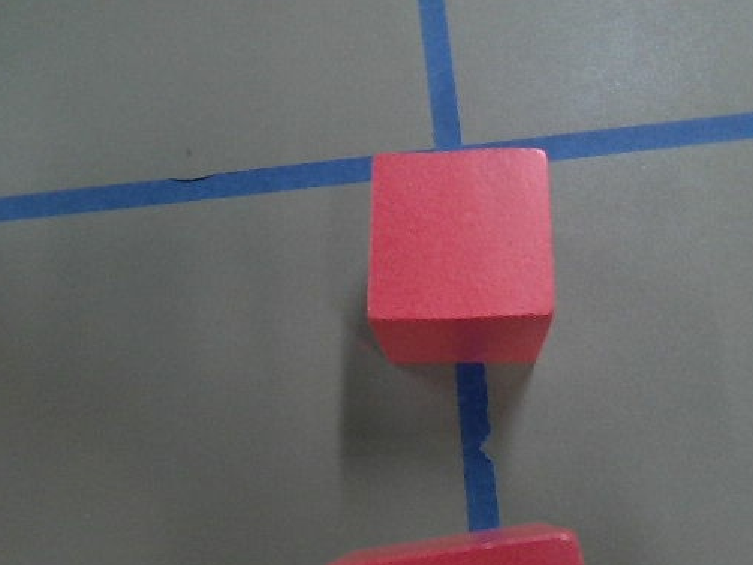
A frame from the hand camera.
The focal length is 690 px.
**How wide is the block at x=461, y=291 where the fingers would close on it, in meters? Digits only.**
0.049

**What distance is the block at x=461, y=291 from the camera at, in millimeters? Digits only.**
187

